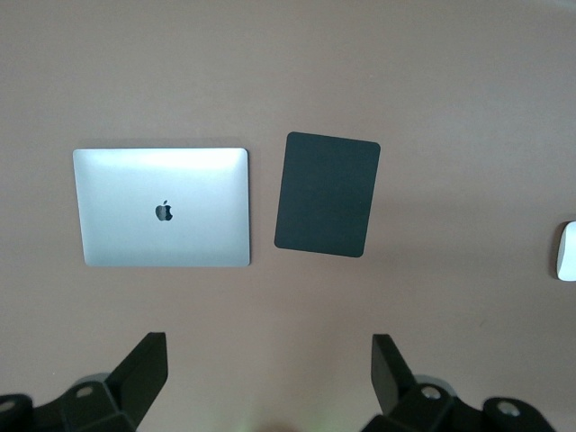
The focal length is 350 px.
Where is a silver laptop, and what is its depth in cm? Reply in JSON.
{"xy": [166, 207], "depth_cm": 61.6}
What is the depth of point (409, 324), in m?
0.67
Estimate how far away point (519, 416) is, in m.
0.09
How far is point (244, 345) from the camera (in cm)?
67.2
